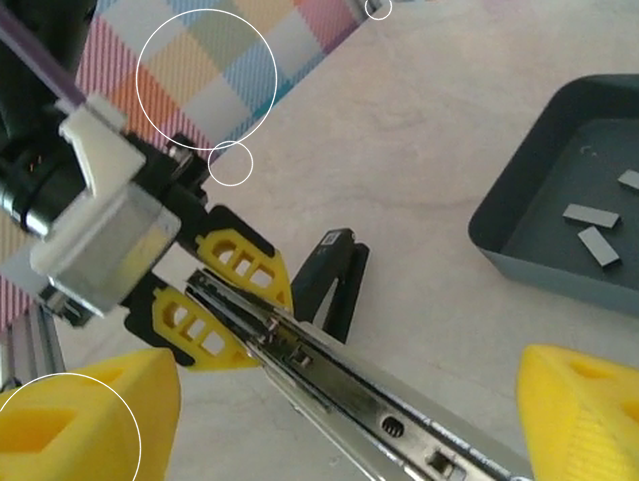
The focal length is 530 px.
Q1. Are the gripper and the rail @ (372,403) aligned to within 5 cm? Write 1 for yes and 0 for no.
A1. 0

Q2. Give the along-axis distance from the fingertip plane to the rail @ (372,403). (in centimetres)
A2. roughly 6.0 cm

